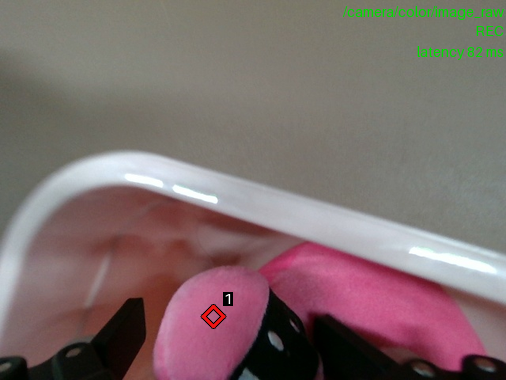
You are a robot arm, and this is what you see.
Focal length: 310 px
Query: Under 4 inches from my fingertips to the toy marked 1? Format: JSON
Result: {"value": true}
